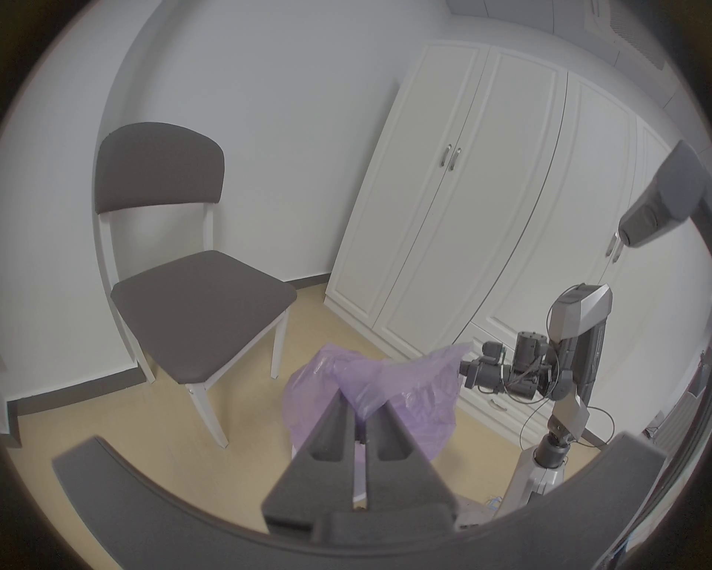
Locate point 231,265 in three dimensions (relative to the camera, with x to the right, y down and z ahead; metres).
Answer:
(-0.375, -0.063, 0.523)

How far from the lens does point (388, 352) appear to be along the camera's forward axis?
1.067 m

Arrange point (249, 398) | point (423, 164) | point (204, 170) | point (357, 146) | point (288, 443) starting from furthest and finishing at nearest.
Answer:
point (357, 146) > point (423, 164) > point (249, 398) > point (288, 443) > point (204, 170)

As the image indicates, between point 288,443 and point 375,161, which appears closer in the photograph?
point 288,443

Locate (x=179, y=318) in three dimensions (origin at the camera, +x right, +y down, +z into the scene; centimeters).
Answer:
(-34.8, 6.3, 29.6)

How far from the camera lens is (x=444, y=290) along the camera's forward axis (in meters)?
0.828

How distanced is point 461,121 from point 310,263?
117.6cm

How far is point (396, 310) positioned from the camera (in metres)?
0.988

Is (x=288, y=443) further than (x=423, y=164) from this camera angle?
No

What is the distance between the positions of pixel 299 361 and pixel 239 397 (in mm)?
308

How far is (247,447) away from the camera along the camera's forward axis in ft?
1.469

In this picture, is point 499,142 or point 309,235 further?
point 309,235

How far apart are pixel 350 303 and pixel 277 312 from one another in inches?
28.59

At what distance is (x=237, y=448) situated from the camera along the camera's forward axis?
1.422 feet

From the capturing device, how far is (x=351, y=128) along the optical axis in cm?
91.6

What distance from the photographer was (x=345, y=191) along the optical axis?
117.9cm

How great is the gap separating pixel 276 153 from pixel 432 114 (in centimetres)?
73.8

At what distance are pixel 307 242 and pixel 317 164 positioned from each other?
1.533 ft

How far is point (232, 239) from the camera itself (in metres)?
0.786

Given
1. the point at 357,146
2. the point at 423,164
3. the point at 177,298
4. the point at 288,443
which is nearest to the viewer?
the point at 177,298

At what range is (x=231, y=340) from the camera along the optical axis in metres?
0.318

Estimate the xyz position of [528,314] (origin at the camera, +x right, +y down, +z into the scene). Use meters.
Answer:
(0.709, 0.112, 0.622)

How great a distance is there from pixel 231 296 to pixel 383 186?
84.1 centimetres
